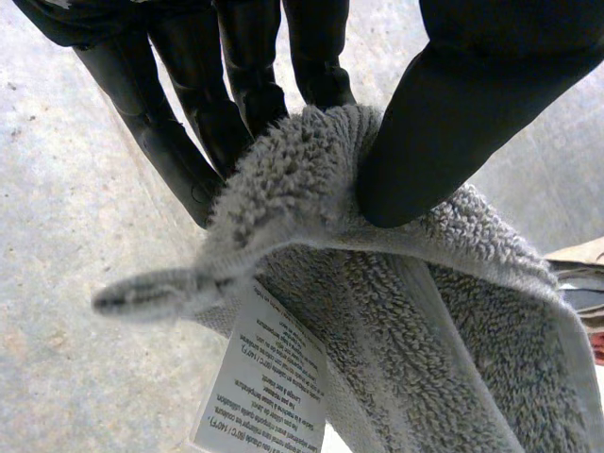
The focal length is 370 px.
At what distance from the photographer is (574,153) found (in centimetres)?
129.4

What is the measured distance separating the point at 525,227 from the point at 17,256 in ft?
4.267

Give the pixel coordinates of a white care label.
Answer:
(263, 387)

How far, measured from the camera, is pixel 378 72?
1.016 metres

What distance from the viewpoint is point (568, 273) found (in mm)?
595

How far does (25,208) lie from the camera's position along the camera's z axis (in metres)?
0.639

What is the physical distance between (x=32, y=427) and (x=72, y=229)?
12.83 inches

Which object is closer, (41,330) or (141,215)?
(41,330)

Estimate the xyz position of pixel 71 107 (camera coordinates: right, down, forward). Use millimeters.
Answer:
(-439, -232, 695)

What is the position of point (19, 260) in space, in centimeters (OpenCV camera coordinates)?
(-48.1, 5.2, 62.3)

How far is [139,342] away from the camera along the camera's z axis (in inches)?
26.51

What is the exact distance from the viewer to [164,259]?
2.360 ft

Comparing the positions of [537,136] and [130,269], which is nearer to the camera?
[130,269]

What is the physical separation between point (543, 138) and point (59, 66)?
1.383 meters

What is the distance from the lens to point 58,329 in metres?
0.628

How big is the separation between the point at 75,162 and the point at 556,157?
1.415m

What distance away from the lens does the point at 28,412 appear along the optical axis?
59.2 centimetres

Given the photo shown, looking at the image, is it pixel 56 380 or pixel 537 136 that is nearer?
pixel 56 380
